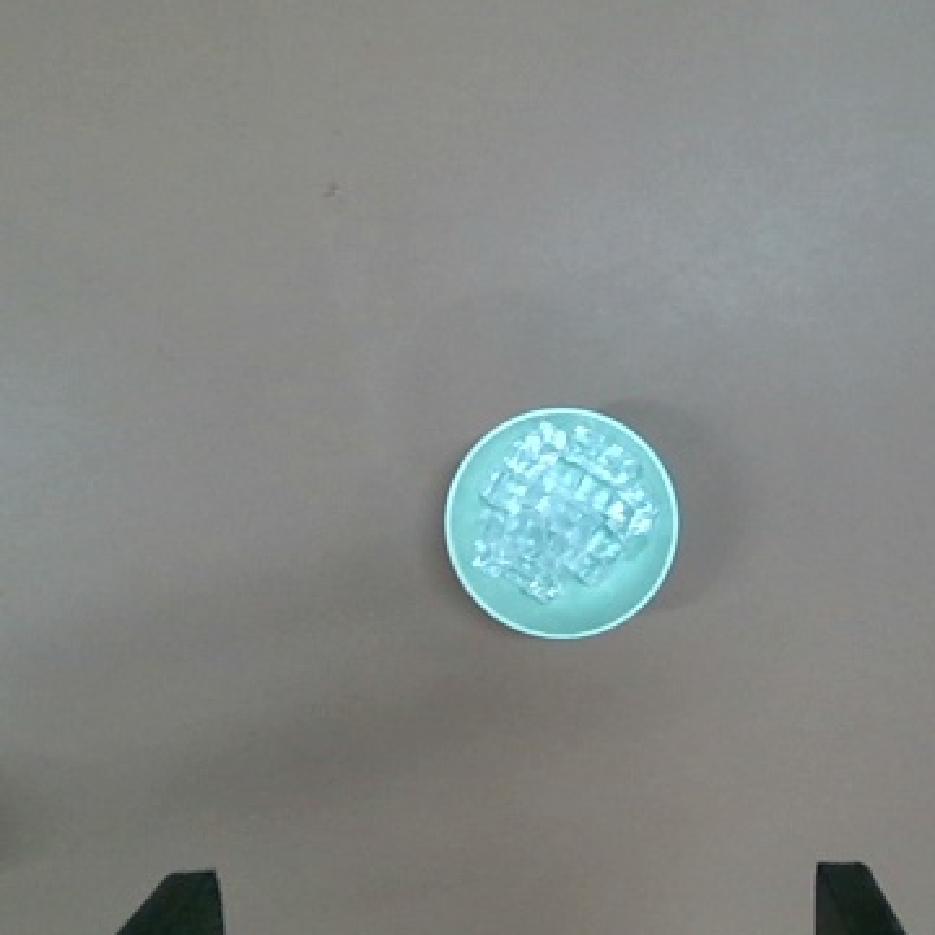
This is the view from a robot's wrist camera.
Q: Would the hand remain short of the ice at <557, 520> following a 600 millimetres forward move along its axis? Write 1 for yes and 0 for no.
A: 0
